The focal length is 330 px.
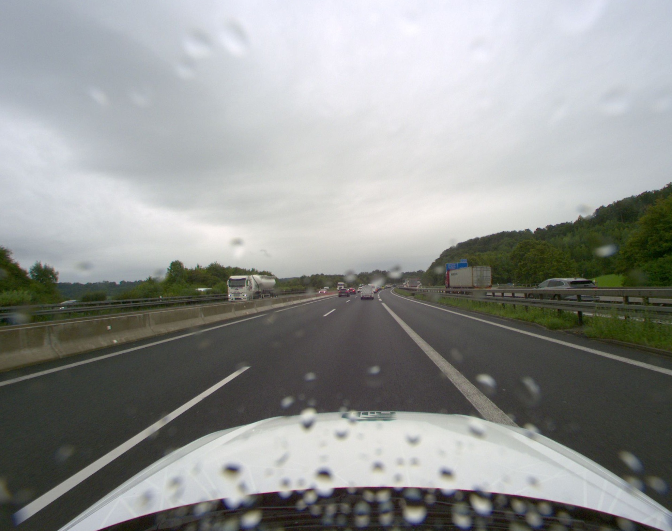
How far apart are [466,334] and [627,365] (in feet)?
15.0

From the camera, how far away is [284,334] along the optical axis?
37.1 feet

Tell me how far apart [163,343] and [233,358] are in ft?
12.6

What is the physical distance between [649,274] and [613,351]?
1123 inches

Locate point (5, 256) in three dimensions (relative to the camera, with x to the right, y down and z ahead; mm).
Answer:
(-44934, -1088, 49785)

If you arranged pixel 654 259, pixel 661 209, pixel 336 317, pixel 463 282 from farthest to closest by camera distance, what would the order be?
pixel 463 282, pixel 654 259, pixel 661 209, pixel 336 317

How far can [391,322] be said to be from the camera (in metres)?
14.3

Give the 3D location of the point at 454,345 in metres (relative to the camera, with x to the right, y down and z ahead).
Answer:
(3.07, 2.02, 8.14)

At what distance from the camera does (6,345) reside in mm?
7370

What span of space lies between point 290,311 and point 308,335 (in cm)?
1230

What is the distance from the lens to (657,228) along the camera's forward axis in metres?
28.5

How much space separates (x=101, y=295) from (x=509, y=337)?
34.4 meters

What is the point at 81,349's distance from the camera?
29.3 ft

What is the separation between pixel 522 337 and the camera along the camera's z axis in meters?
9.22

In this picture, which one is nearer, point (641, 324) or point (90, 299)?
point (641, 324)

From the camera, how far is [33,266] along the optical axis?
182 feet

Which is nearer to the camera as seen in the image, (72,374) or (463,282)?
(72,374)

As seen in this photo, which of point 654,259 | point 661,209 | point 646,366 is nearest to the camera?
point 646,366

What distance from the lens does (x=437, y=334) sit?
10107 millimetres

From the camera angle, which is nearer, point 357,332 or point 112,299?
point 357,332

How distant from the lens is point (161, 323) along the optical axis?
12406mm

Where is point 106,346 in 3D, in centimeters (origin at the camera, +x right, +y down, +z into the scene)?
(-633, 224, 971)

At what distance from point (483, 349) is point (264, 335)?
6.96 m
